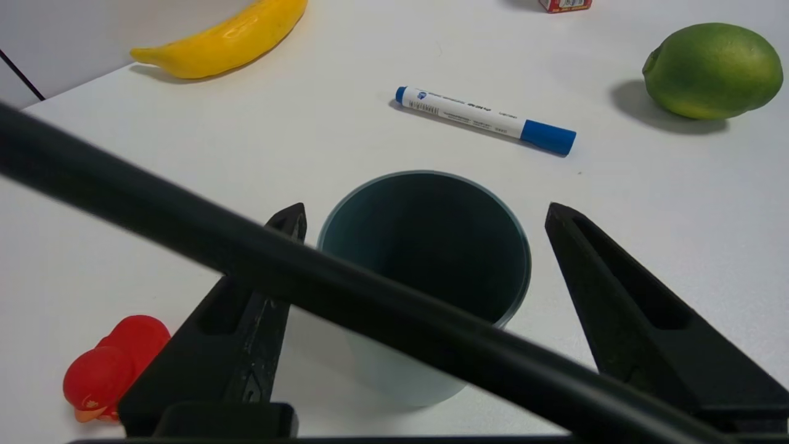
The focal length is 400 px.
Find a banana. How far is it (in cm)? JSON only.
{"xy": [228, 40], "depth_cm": 35.0}
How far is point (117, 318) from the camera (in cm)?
23.4
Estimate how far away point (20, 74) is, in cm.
33.2
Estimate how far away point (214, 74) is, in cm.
36.7
